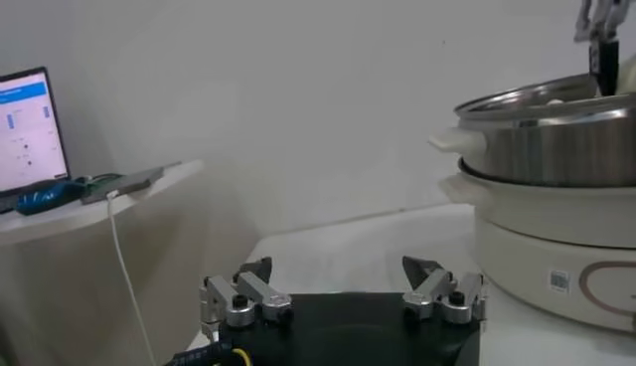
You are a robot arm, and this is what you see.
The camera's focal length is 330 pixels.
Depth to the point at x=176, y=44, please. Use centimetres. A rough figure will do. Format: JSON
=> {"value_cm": 69}
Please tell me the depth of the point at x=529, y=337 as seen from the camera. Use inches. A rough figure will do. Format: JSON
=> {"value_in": 12}
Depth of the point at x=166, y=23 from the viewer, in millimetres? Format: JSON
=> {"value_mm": 679}
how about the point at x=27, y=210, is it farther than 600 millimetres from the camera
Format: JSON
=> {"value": false}
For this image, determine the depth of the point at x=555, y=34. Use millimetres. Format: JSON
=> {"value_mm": 601}
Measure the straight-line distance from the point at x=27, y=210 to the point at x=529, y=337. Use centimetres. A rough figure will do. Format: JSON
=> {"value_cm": 59}
